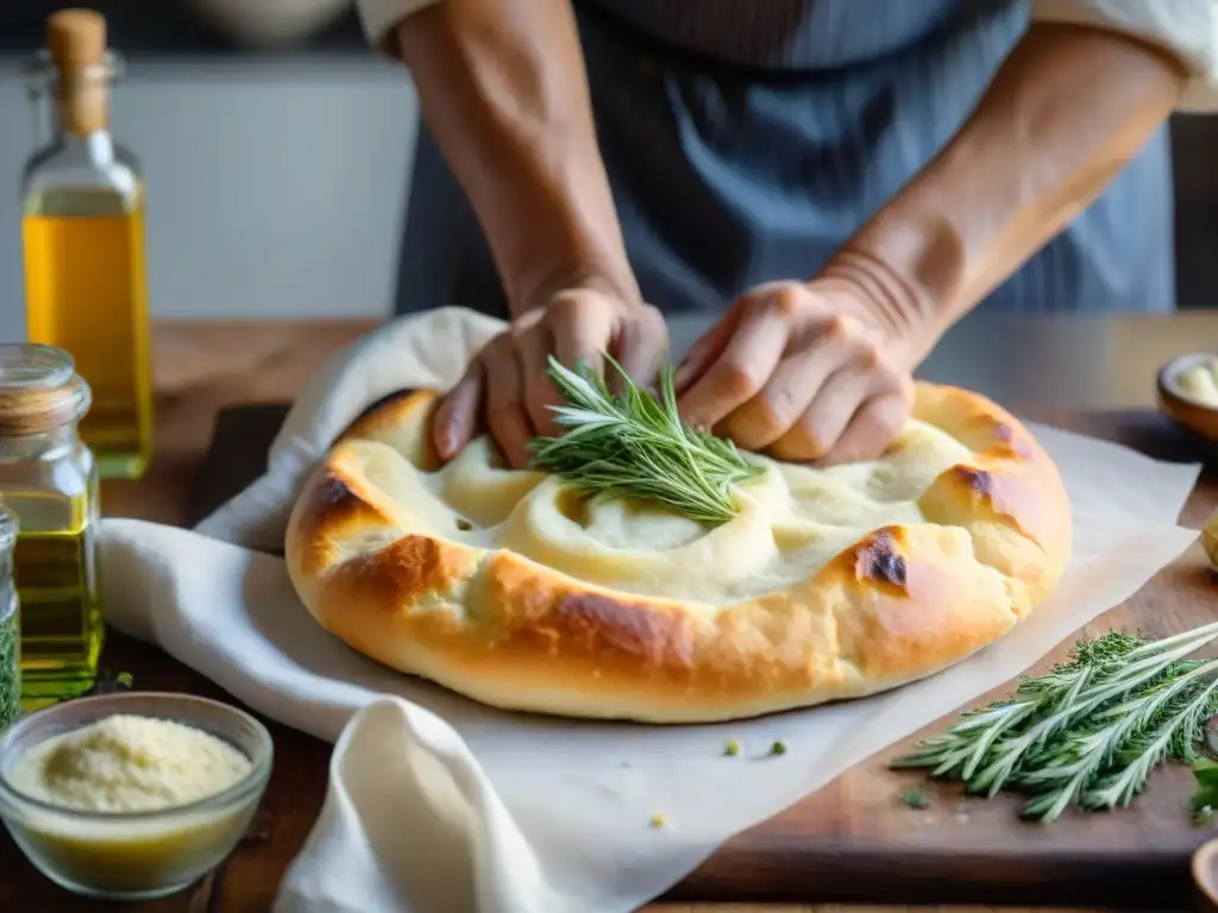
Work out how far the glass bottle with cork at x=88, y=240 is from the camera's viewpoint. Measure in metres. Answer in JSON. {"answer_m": 1.31}
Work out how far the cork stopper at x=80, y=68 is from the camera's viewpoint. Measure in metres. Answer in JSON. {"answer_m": 1.29}
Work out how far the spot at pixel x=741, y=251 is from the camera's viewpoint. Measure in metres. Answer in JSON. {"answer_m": 1.55}
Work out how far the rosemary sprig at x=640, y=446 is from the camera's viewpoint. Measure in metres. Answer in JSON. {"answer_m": 1.15}
